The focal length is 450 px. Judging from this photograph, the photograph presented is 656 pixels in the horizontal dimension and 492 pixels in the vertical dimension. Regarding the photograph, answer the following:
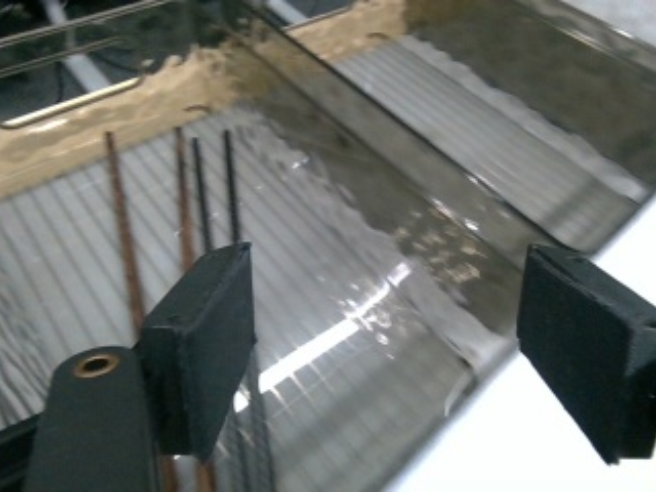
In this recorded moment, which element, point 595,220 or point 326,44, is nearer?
point 595,220

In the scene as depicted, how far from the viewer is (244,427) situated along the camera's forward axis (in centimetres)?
19.4

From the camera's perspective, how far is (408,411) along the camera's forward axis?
0.662 ft

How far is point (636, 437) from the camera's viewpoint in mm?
67

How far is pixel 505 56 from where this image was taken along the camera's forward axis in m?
0.325

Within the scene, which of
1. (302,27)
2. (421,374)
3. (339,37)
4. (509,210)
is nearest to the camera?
(509,210)

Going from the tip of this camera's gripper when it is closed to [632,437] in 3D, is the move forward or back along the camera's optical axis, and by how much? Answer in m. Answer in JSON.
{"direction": "back", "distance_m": 0.046}

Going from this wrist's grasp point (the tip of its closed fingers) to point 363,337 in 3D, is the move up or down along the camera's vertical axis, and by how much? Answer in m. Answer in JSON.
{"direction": "down", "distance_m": 0.038}

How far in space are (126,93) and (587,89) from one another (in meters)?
0.298

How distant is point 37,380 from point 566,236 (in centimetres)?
28.1

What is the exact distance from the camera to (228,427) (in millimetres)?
194

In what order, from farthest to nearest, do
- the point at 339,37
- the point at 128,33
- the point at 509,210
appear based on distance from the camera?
1. the point at 339,37
2. the point at 128,33
3. the point at 509,210

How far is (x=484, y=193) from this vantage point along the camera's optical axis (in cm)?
17.9

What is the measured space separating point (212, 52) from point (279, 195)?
102 mm

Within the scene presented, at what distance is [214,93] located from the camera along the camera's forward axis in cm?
30.6

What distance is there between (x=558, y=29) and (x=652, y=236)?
0.148 meters

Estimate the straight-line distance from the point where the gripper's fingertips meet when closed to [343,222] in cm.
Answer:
13.4

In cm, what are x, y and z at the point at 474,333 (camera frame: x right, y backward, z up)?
(7.5, -22.5, -4.5)

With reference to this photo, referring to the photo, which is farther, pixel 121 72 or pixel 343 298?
pixel 121 72

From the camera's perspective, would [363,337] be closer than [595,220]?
Yes

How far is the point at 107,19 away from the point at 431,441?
27.0 cm

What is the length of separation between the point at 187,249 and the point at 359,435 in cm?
13.1

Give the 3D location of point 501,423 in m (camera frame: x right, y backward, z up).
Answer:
(0.080, -0.200, -0.081)

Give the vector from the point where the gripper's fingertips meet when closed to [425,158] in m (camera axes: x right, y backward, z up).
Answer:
(0.028, -0.082, 0.046)

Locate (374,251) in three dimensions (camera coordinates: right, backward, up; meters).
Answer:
(0.025, -0.240, -0.003)

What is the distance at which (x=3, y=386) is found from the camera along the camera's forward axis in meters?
0.135

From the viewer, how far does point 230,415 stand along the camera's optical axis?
0.197 meters
